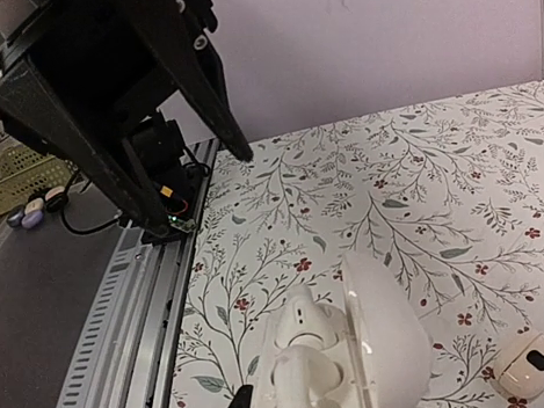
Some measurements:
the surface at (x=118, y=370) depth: 357 mm
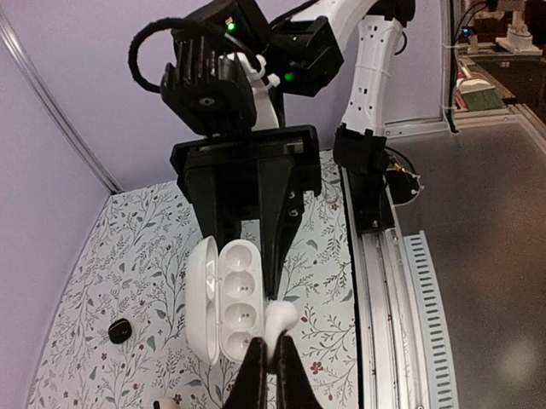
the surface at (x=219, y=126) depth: 145 mm
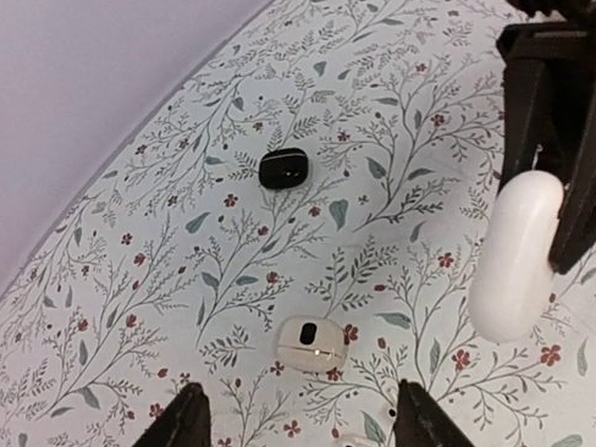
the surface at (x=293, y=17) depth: 605 mm
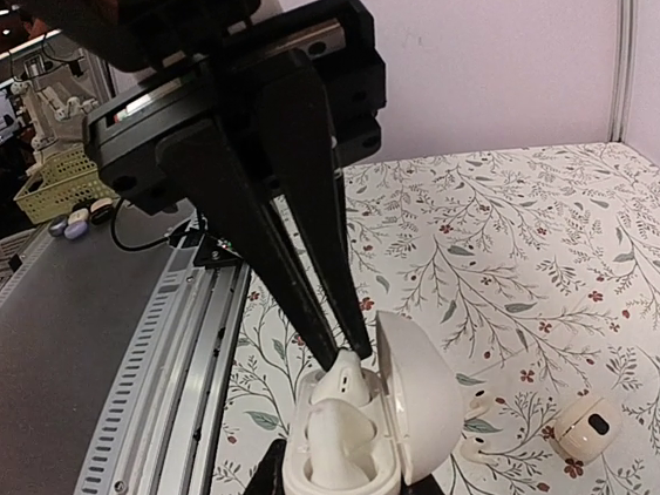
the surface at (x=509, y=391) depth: 294 mm
